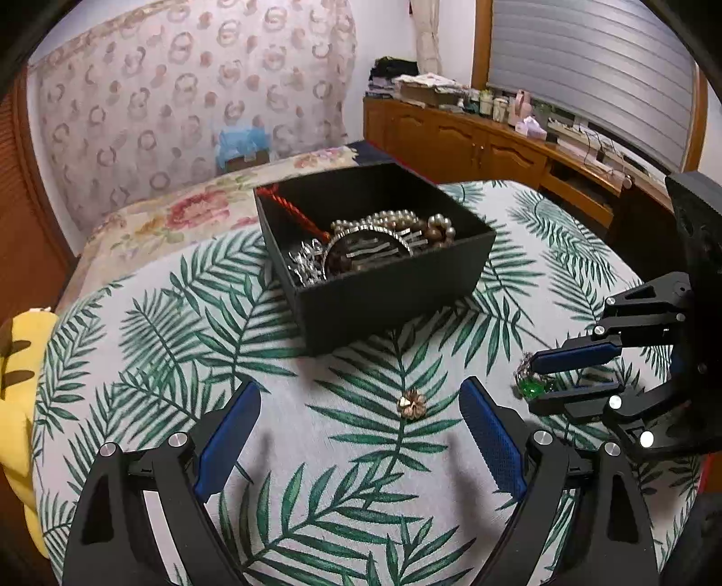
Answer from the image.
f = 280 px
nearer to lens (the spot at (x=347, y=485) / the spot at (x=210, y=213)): spot at (x=347, y=485)
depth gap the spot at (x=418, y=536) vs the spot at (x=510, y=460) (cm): 3.0
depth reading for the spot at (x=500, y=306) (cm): 18.9
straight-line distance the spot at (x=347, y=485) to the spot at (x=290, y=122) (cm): 212.6
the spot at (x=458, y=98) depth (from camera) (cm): 128.6
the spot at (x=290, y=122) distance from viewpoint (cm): 163.0
